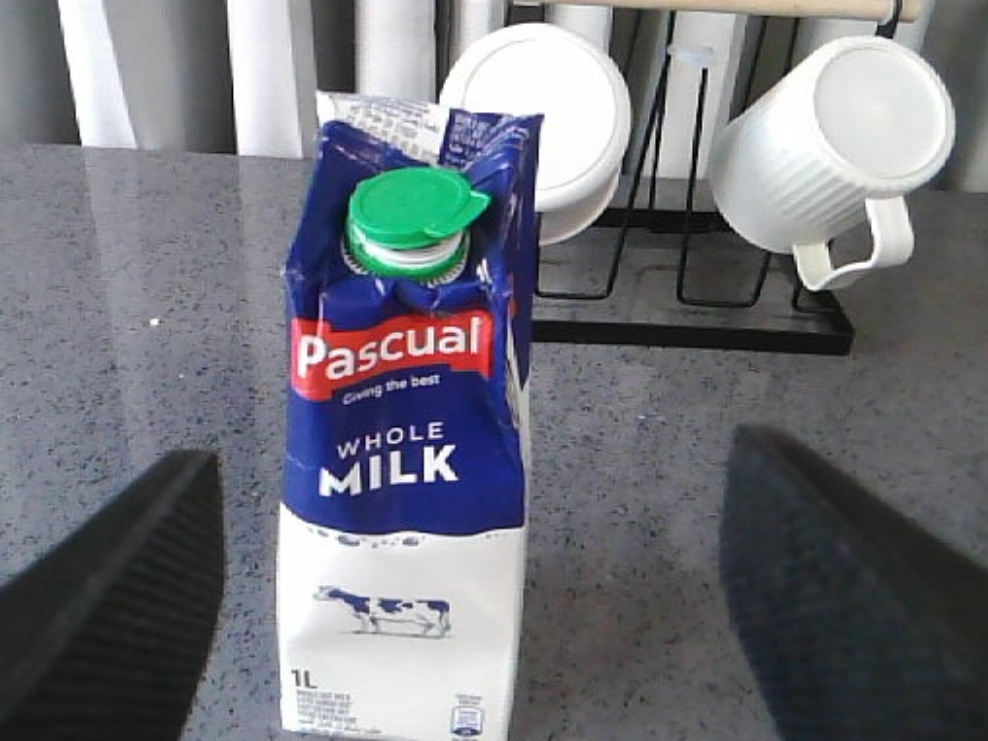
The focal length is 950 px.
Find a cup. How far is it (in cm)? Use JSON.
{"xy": [854, 129], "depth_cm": 42.1}
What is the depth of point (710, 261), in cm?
57.7
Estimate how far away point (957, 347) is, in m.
0.53
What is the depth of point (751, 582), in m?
0.10
